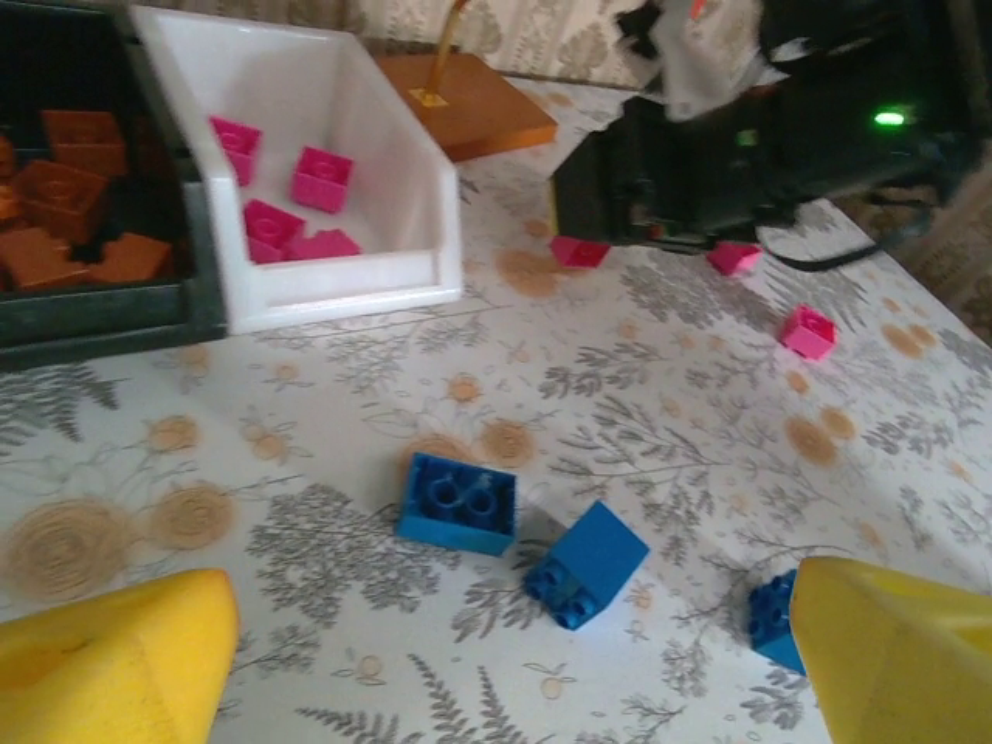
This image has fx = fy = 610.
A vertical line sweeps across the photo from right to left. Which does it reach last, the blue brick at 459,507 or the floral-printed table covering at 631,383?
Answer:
The blue brick
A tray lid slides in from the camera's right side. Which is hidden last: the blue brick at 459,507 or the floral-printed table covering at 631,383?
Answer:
The blue brick
